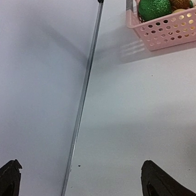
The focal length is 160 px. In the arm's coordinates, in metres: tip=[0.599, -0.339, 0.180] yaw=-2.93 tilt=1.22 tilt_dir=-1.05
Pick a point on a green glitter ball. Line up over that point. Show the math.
Green glitter ball: pixel (154, 6)
Spot straight below the gripper: (152, 178)
Offset right in the picture ≈ 0.114 m
Offset up in the picture ≈ 0.285 m
Picture right, in the arm's axes = (cos(yaw), sin(yaw)) = (cos(-2.93), sin(-2.93)) = (-0.978, -0.210)
Picture up, in the arm's axes = (-sin(yaw), cos(yaw)) = (0.210, -0.978)
Move = offset right · picture right + offset up · picture up = 0.114 · (-0.978, -0.210) + 0.285 · (0.210, -0.978) = (-0.052, -0.303) m
Target = tip + move = (0.599, -0.339) + (-0.052, -0.303) = (0.547, -0.642) m
Length of the move = √((-0.052)² + (-0.303)²) = 0.307 m
Lined up to begin with (within 0.02 m)? 0.307 ≥ 0.02, so no
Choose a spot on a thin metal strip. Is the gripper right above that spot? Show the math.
Thin metal strip: pixel (84, 98)
Spot straight below the gripper: (152, 178)
Offset right in the picture ≈ -0.130 m
Offset up in the picture ≈ 0.208 m
Picture right, in the arm's axes = (cos(yaw), sin(yaw)) = (cos(-2.93), sin(-2.93)) = (-0.978, -0.210)
Picture up, in the arm's axes = (-sin(yaw), cos(yaw)) = (0.210, -0.978)
Move = offset right · picture right + offset up · picture up = -0.130 · (-0.978, -0.210) + 0.208 · (0.210, -0.978) = (0.171, -0.176) m
Target = tip + move = (0.599, -0.339) + (0.171, -0.176) = (0.770, -0.515) m
Length of the move = √(0.171² + (-0.176)²) = 0.245 m
Lined up (within 0.02 m)? 0.245 ≥ 0.02, so no
